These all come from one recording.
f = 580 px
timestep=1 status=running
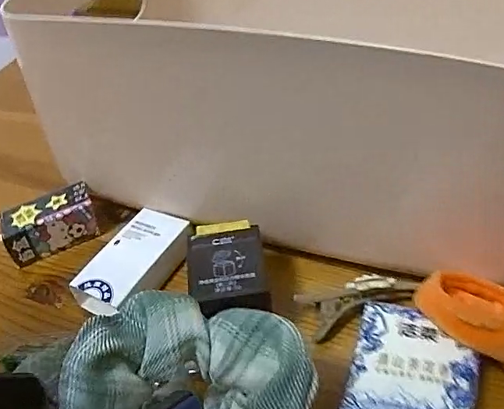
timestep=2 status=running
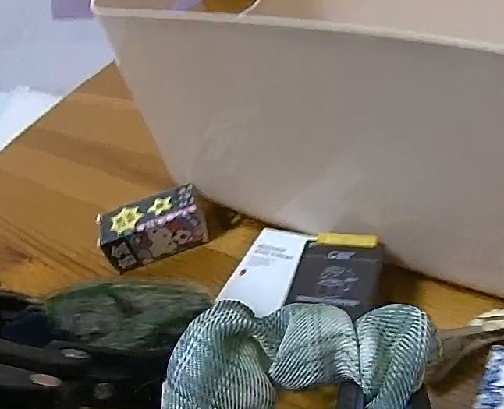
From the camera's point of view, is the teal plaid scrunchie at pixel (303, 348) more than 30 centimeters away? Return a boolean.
False
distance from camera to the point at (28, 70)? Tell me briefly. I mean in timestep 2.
I'd estimate 114.7 centimeters.
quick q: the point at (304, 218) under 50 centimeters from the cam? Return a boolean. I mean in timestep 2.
True
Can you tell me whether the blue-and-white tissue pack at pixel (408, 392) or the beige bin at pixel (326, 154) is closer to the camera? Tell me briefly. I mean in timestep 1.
The blue-and-white tissue pack, by the look of it.
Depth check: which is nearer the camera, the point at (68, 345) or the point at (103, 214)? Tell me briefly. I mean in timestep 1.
The point at (68, 345), I think.
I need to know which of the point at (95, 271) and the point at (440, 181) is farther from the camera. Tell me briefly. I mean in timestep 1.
The point at (95, 271) is more distant.
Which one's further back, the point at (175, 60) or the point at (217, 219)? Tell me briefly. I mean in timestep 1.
Looks like the point at (217, 219).
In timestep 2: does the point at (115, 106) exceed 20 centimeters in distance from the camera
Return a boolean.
True
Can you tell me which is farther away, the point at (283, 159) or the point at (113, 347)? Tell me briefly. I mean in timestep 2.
That would be the point at (283, 159).
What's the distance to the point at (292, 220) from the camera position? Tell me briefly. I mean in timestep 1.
That's 25.8 centimeters.
